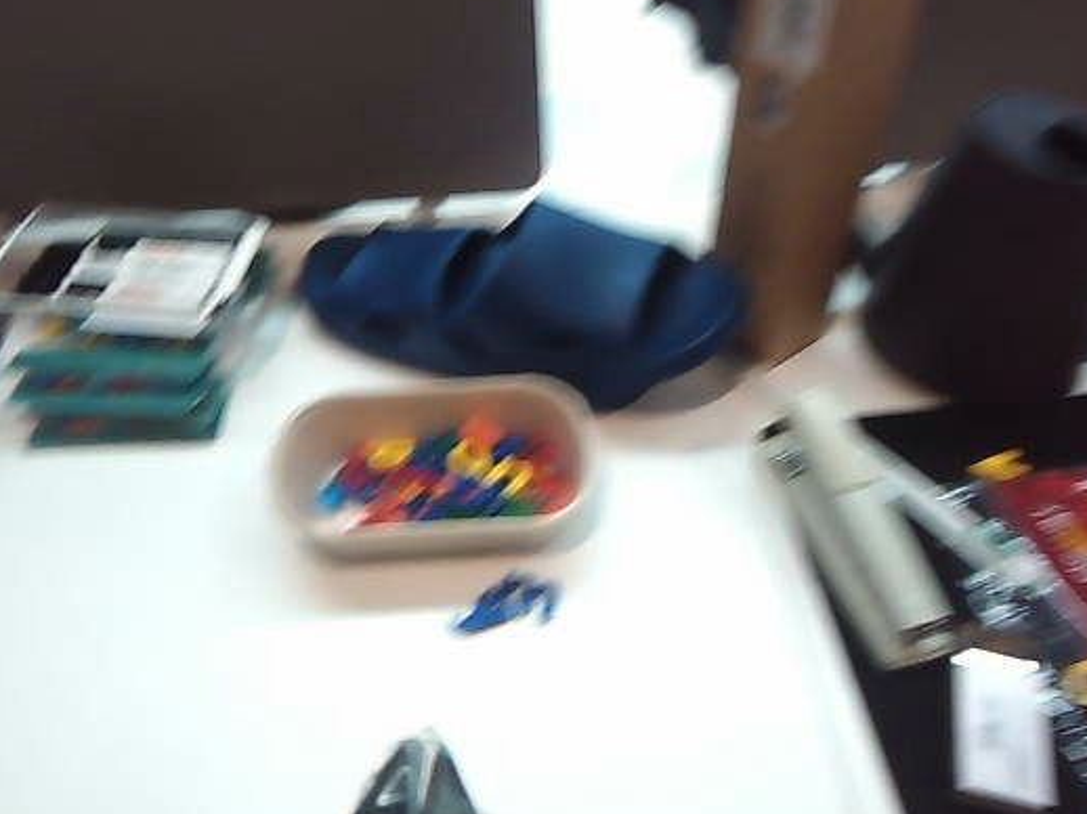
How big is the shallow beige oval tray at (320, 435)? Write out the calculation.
Real size ≈ 18.9 cm
Edge pixels: (274, 476), (593, 457)
Apparent size = sqrt((593 - 274)^2 + (476 - 457)^2) = 320 px
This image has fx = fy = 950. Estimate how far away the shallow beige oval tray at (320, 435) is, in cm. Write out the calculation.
Depth = focal length * real size / apparent size = 950 * 18.9 / 320 = 56.1 cm
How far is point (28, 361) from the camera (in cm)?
64.1
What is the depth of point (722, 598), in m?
0.543
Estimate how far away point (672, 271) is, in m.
0.623
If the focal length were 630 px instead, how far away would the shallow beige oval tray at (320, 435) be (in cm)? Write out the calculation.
Depth = focal length * real size / apparent size = 630 * 18.9 / 320 = 37.2 cm
